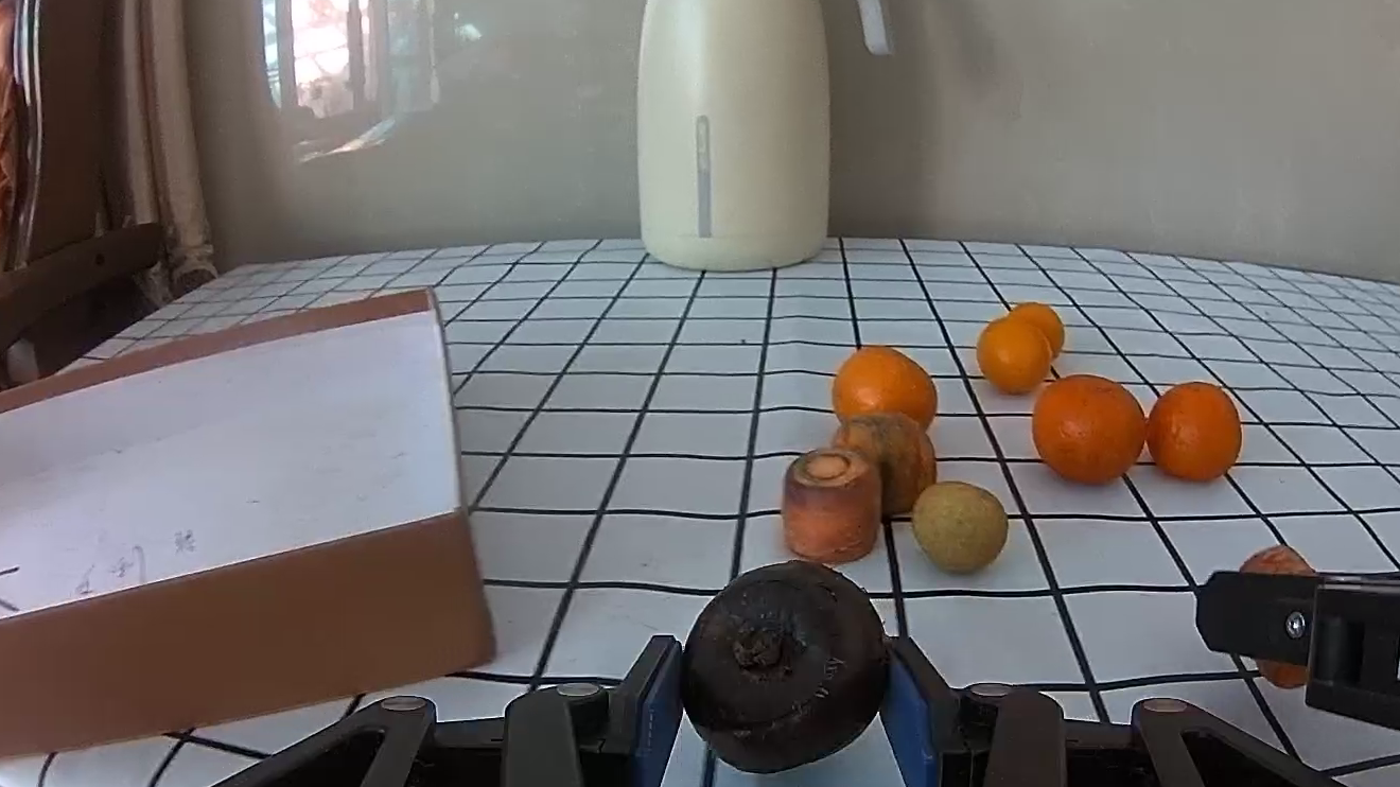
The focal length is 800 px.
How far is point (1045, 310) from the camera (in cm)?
36.7
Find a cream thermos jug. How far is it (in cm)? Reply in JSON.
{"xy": [733, 83], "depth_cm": 46.0}
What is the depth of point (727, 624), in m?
0.136
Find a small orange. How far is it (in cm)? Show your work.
Pixel: (1087, 423)
Edges: (1088, 374), (1088, 483)
Apparent span = 483 - 374 = 109 px
Physical span ≈ 3.9 cm
Depth = focal length * physical span / apparent span = 800 * 3.9 / 109 = 28.6 cm
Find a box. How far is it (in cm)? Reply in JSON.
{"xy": [227, 524], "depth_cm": 24.2}
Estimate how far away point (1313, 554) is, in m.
0.234
